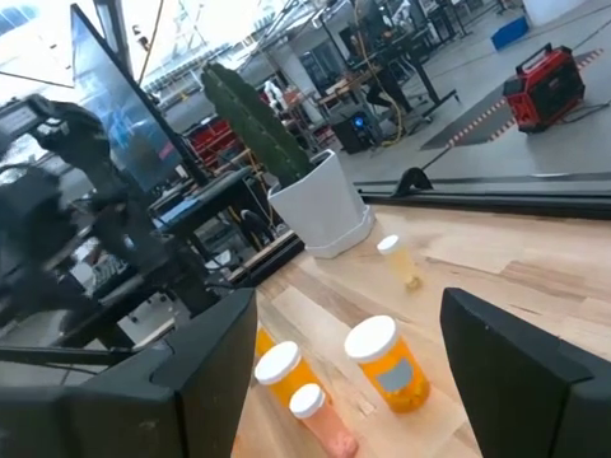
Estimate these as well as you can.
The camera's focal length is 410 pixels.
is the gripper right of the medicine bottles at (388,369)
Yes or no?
No
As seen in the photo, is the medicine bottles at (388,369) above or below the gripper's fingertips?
Below
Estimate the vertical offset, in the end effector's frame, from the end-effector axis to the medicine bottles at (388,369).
Down 15.3 cm
